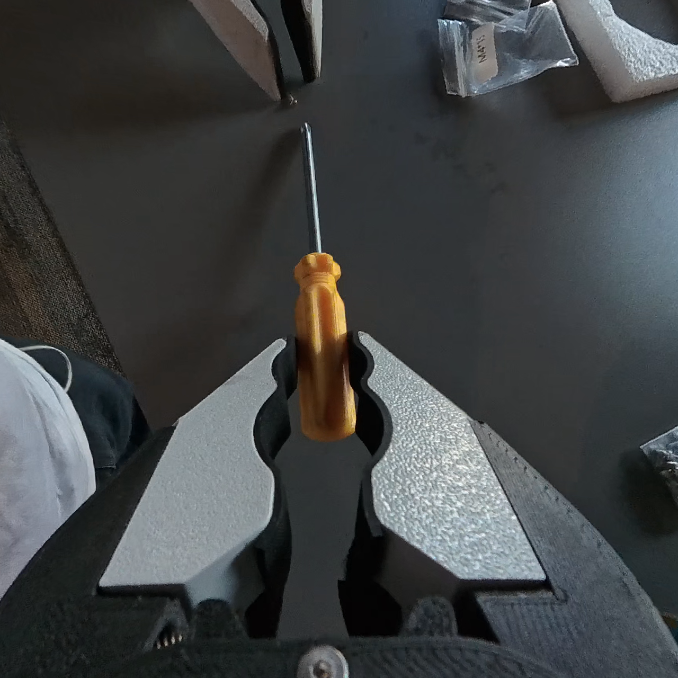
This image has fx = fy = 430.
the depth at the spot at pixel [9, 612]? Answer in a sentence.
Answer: From the look of it, the spot at pixel [9, 612] is 0.056 metres from the camera.
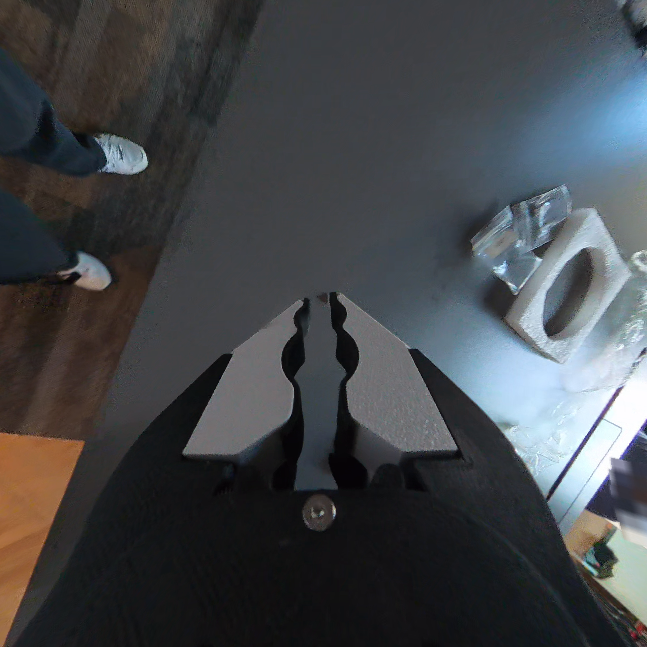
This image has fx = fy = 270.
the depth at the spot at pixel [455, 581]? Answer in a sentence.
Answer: From the look of it, the spot at pixel [455, 581] is 0.042 metres from the camera.
